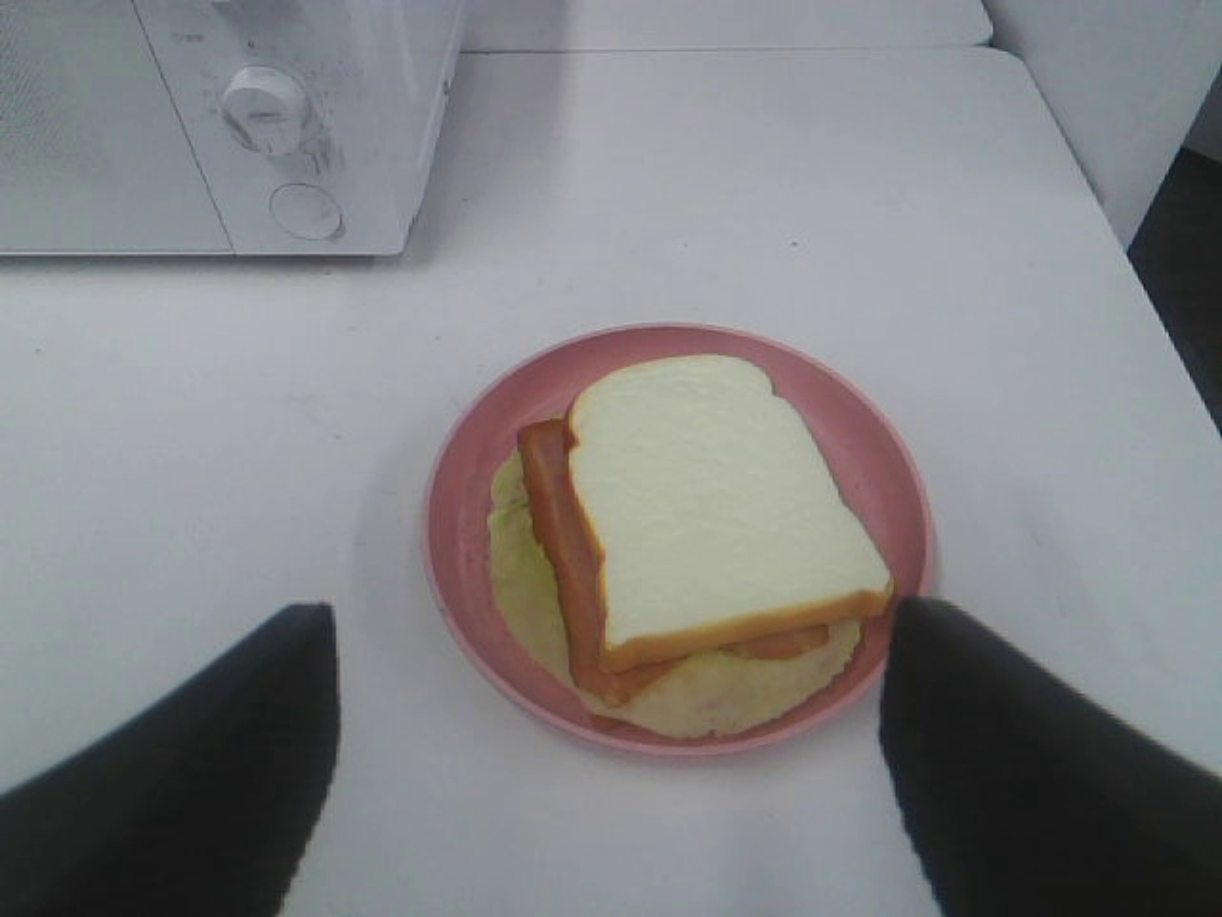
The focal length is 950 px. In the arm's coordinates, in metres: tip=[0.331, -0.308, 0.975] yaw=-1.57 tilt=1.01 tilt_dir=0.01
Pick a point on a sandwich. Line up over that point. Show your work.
Sandwich: pixel (716, 505)
Where the gripper would land: below the picture
Gap right in the picture ≈ 0.043 m
Gap up in the picture ≈ 0.150 m
Picture right, in the arm's axes = (cos(yaw), sin(yaw)) = (cos(-1.57), sin(-1.57)) = (0.001, -1.000)
Picture up, in the arm's axes = (-sin(yaw), cos(yaw)) = (1.000, 0.001)
Move = gap right * picture right + gap up * picture up = 0.043 * (0.001, -1.000) + 0.150 * (1.000, 0.001) = (0.150, -0.043) m
Goal = tip + move = (0.331, -0.308) + (0.150, -0.043) = (0.481, -0.351) m
Length of the move = sqrt(0.150^2 + (-0.043)^2) = 0.156 m
Lined up before the move (within 0.02 m)? 0.156 >= 0.02, so no
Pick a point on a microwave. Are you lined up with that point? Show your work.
Microwave: pixel (289, 115)
Where the gripper would land: below the picture
Gap right in the picture ≈ -0.144 m
Gap up in the picture ≈ 0.333 m
Picture right, in the arm's axes = (cos(yaw), sin(yaw)) = (cos(-1.57), sin(-1.57)) = (0.001, -1.000)
Picture up, in the arm's axes = (-sin(yaw), cos(yaw)) = (1.000, 0.001)
Move = gap right * picture right + gap up * picture up = -0.144 * (0.001, -1.000) + 0.333 * (1.000, 0.001) = (0.333, 0.144) m
Goal = tip + move = (0.331, -0.308) + (0.333, 0.144) = (0.664, -0.164) m
Length of the move = sqrt(0.333^2 + 0.144^2) = 0.363 m
Lined up (within 0.02 m)? 0.363 >= 0.02, so no
